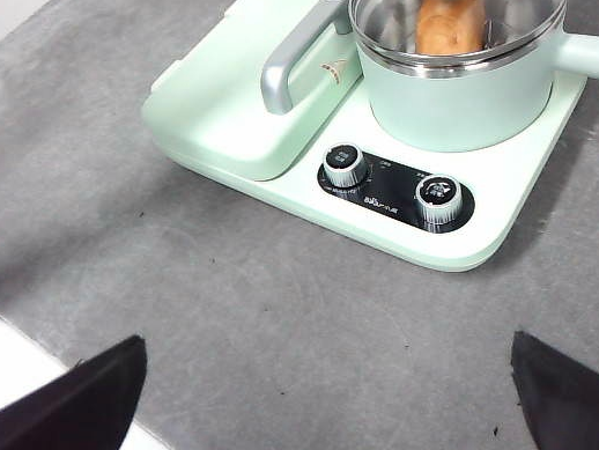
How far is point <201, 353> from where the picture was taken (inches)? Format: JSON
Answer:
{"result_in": 17.1}
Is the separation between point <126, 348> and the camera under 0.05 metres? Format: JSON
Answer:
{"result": false}
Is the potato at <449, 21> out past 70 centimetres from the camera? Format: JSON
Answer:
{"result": false}
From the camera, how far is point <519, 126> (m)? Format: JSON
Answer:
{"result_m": 0.400}
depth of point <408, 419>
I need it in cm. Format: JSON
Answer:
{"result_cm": 36.2}
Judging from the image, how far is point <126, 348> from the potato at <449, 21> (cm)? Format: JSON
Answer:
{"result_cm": 35.1}
